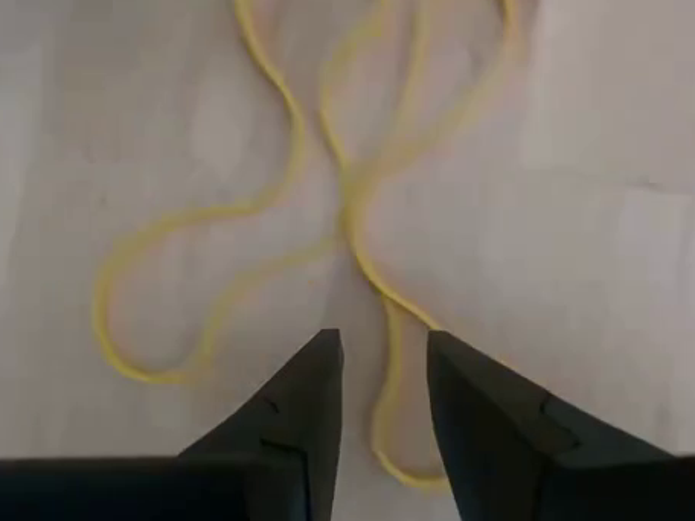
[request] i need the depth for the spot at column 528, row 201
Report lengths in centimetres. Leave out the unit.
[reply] 14.1
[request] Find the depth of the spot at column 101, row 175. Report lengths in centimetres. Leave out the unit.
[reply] 14.2
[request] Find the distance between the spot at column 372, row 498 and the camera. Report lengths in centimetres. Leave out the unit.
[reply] 13.4
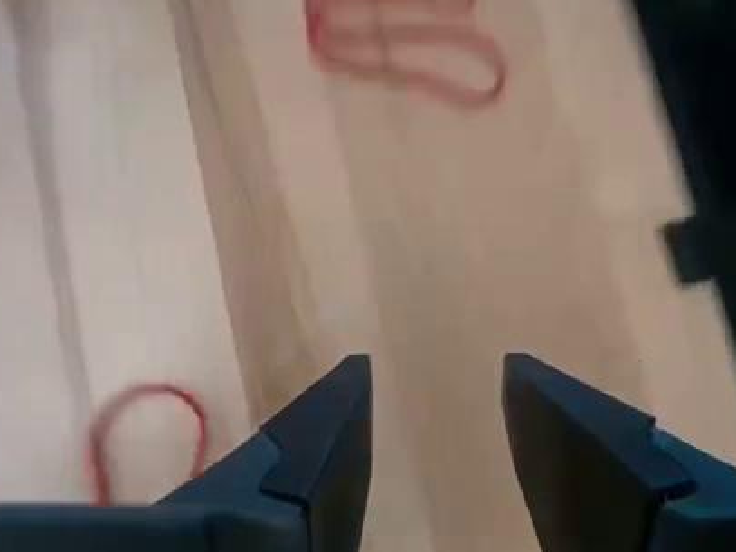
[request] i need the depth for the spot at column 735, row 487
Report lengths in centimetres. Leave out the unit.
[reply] 5.9
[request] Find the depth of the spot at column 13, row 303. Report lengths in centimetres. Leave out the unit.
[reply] 16.8
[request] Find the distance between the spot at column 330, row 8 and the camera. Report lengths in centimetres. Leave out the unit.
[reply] 21.6
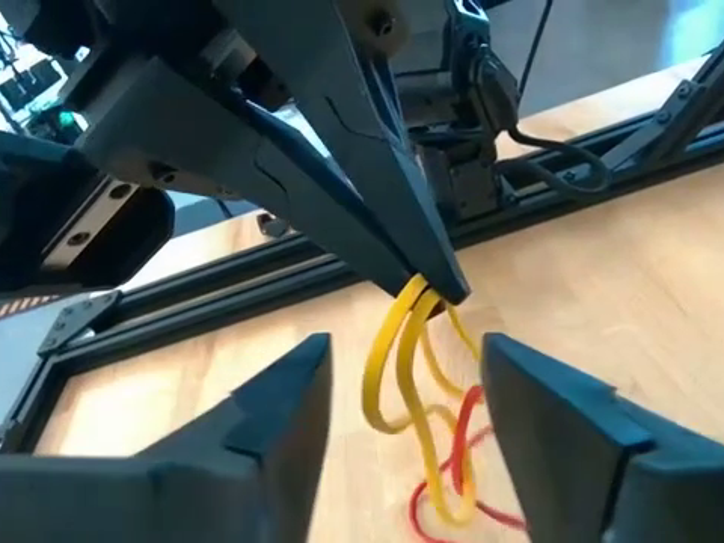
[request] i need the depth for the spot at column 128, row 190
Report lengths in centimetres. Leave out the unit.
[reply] 13.6
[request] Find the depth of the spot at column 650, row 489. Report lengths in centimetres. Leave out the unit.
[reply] 5.4
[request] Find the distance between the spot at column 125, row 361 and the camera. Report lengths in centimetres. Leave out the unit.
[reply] 40.1
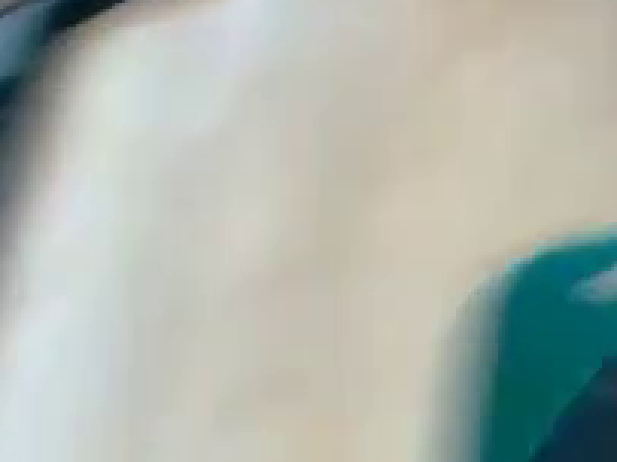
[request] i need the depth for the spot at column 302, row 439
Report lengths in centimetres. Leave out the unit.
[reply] 37.0
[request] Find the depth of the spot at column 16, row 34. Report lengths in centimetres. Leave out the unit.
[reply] 69.0
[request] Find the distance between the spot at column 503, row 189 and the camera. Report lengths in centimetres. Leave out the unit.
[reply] 37.7
